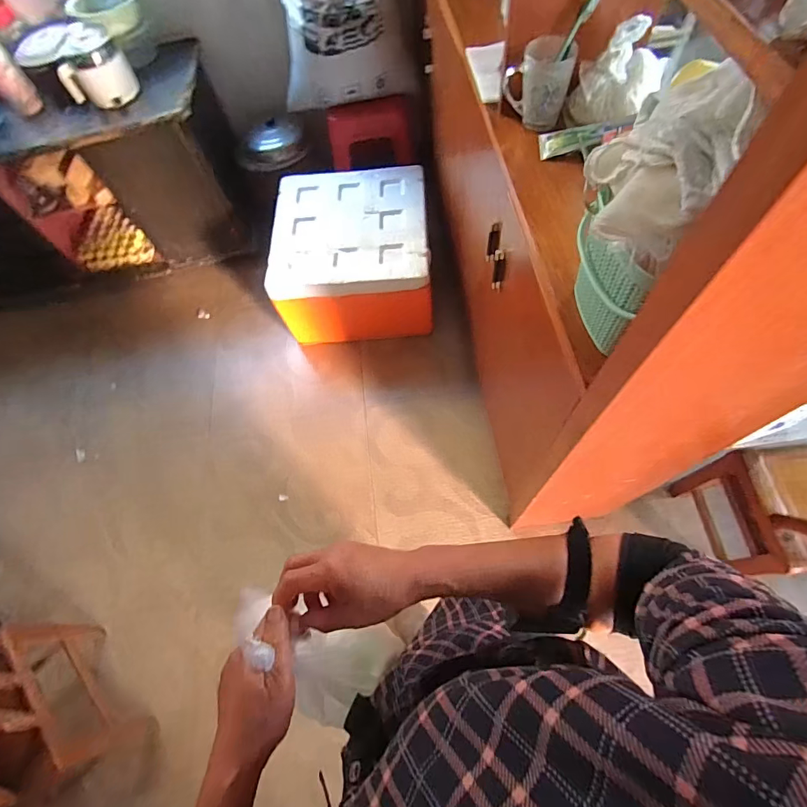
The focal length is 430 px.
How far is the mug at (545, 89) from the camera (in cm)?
76.4
